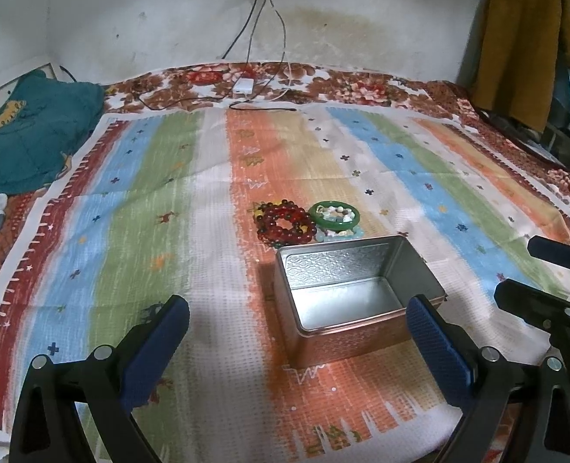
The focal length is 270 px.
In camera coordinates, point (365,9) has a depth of 83 centimetres.
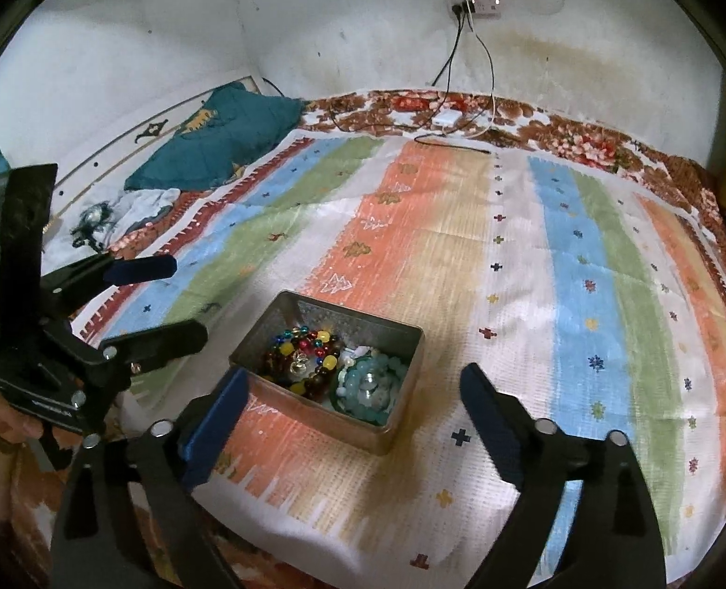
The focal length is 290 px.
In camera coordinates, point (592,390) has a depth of 21 centimetres.
